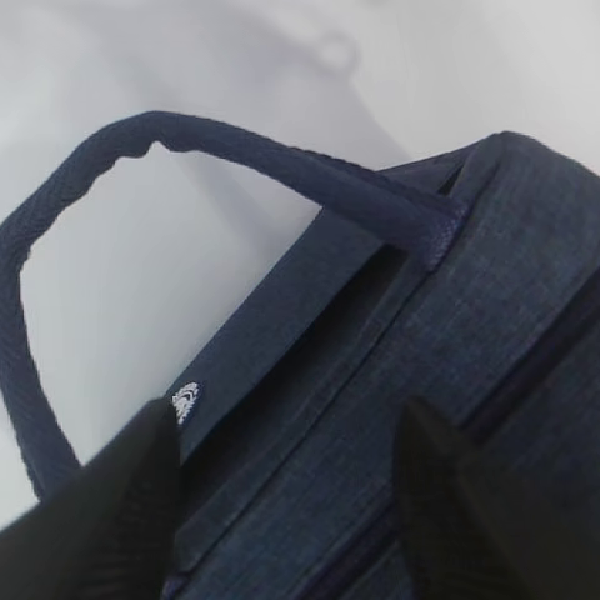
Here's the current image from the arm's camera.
Q1. to reach the handle strap the gripper should move how much each direction in its frame
Answer in millimeters.
A1. Right by 31 millimeters; up by 36 millimeters; forward by 45 millimeters

Q2. Would the gripper still be short of the bag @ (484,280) after advancing 24 millimeters in the direction it points? Answer yes or no.
A2. Yes

Q3. what correction lines the end effector up with the bag? horizontal and vertical
Answer in millimeters.
A3. Right by 47 millimeters; up by 22 millimeters

